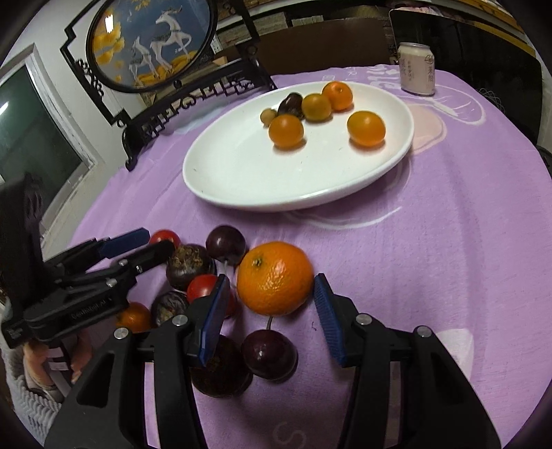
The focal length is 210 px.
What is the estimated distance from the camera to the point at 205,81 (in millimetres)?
370

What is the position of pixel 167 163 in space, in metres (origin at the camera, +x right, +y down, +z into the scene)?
(-0.188, -0.110, 0.333)

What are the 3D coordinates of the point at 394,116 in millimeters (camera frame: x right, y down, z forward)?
(128, -114, 176)

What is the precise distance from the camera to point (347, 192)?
0.13m

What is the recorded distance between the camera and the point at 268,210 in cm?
14.6

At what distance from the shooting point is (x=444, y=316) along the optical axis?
3.27 inches

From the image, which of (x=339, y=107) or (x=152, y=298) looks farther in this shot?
(x=339, y=107)

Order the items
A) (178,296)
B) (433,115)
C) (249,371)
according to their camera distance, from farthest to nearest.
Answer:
1. (433,115)
2. (178,296)
3. (249,371)

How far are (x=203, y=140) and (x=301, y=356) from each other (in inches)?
10.42

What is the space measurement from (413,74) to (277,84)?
29.4cm

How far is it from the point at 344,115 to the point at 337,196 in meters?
0.16

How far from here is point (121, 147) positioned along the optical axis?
3.481 feet

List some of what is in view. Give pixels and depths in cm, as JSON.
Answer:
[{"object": "large mandarin", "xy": [275, 278], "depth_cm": 10.7}, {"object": "can", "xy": [416, 69], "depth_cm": 20.4}]

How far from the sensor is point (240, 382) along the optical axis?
0.306 ft

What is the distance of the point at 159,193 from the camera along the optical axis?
0.27m

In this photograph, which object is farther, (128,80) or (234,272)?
(128,80)

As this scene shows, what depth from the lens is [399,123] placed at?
0.17 metres

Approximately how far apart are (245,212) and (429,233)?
0.15 metres
